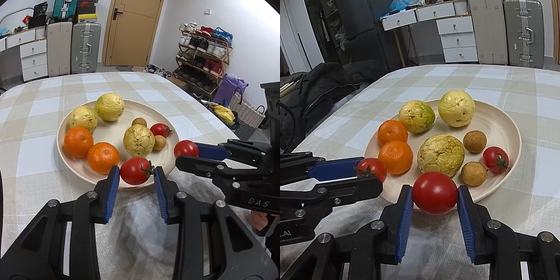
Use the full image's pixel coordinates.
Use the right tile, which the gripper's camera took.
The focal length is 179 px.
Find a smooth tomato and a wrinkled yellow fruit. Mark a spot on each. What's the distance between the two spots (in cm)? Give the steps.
Smooth tomato: at (434, 192), depth ≈ 11.3 cm
Wrinkled yellow fruit: at (441, 154), depth ≈ 18.2 cm
Offset across the image ≈ 2.3 cm
Depth offset = 18.2 - 11.3 = 6.9 cm
Distance = sqrt(offset across the image^2 + depth offset^2) = sqrt(2.3^2 + 6.9^2) = 7.3 cm
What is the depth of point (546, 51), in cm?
237.0
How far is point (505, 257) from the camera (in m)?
0.054
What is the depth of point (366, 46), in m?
2.524
